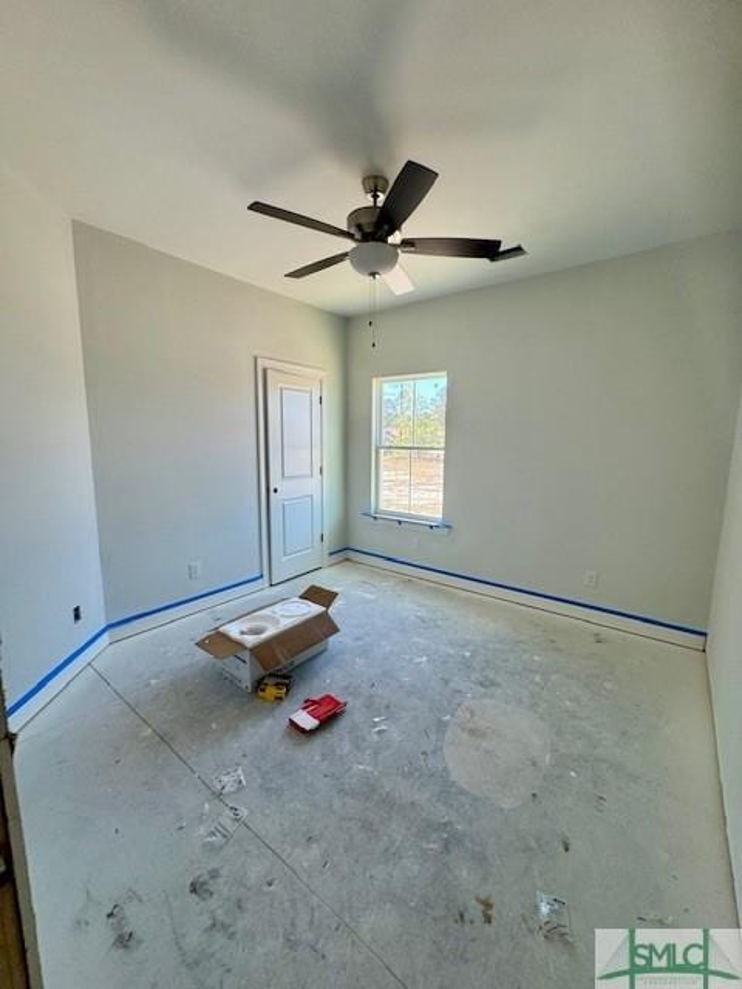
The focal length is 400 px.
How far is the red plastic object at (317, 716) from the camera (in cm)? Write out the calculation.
Edges: (292, 727), (338, 697)
Physical size ≈ 27.0 cm
Apparent size = √((338 − 292)² + (727 − 697)²) = 55 px
Depth = focal length × physical size ÷ apparent size = 400 × 27.0 ÷ 55 = 196.4 cm
